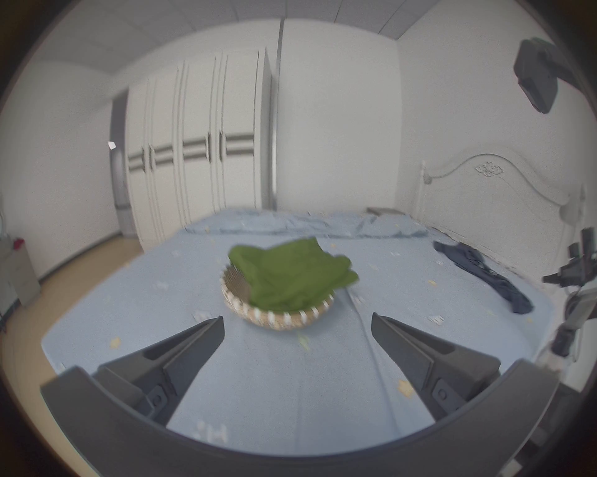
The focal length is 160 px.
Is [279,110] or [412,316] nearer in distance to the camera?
[412,316]

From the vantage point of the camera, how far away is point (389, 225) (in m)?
0.97

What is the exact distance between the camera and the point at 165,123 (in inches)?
41.39

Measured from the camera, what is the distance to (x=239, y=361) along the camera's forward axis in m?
0.24

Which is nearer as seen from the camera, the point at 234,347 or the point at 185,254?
the point at 234,347

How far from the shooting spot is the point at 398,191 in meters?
1.81

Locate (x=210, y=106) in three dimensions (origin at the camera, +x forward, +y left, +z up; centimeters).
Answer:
(104.7, 75.0, 114.9)

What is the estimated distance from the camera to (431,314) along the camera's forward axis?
33.6 centimetres

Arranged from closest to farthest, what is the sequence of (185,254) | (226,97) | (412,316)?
(412,316) → (185,254) → (226,97)

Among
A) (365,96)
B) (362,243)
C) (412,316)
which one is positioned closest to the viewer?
(412,316)

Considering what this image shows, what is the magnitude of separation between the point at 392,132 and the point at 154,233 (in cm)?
306.9

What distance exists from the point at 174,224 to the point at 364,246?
5.720 ft

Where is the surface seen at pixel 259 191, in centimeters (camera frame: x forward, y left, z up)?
(134.8, 32.3, 41.3)

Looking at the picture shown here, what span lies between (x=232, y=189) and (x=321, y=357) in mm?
1402

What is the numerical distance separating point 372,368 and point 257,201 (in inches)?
54.11

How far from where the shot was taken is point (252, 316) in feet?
0.87

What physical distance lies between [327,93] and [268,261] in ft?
6.74

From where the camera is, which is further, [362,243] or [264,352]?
[362,243]

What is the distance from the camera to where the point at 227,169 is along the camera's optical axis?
4.148 ft

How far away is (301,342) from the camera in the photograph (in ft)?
0.97

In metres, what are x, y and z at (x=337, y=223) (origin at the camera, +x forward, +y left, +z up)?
(0.951, -0.241, 0.090)

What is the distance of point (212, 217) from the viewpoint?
3.458ft

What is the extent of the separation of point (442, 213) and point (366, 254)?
1.04m
